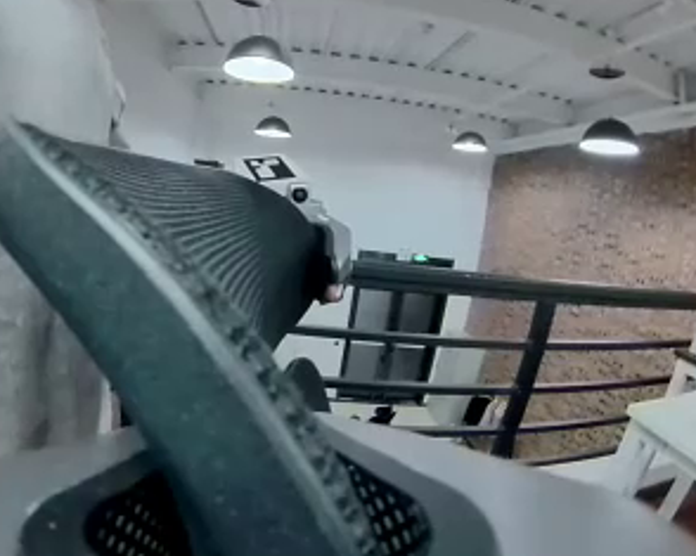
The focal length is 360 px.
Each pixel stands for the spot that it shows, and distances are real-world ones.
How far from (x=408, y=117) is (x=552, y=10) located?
3.623 meters

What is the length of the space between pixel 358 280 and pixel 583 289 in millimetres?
830

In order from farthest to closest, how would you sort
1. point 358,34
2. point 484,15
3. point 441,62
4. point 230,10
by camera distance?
point 441,62
point 358,34
point 230,10
point 484,15

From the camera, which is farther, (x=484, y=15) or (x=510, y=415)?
(x=484, y=15)

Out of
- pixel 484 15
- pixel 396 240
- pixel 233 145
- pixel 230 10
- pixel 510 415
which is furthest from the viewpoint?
pixel 396 240

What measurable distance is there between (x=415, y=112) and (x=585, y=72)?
296.9 cm

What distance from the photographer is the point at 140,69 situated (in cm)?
301.4

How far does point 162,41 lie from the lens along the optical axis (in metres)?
3.332

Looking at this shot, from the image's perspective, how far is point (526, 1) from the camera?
94.52 inches

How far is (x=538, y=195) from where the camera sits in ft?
17.925

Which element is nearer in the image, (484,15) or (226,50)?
(484,15)

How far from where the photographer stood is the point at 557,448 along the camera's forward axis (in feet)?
15.308

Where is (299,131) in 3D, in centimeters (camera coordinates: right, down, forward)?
(-76.8, -249.5, 573.2)

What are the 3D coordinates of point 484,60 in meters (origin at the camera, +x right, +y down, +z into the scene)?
(1.696, -2.487, 3.770)

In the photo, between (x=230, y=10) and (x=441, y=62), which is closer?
(x=230, y=10)

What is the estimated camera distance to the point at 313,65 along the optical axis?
13.363 ft

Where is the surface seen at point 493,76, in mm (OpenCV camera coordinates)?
(1989, -2542, 4232)

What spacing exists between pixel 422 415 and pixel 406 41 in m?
6.896

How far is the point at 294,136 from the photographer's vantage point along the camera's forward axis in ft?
18.851

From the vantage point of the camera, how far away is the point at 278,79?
232.9cm

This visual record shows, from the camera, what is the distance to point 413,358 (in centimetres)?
780.3

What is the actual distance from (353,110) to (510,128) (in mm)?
2991

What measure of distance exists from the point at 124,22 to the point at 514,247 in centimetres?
636.1
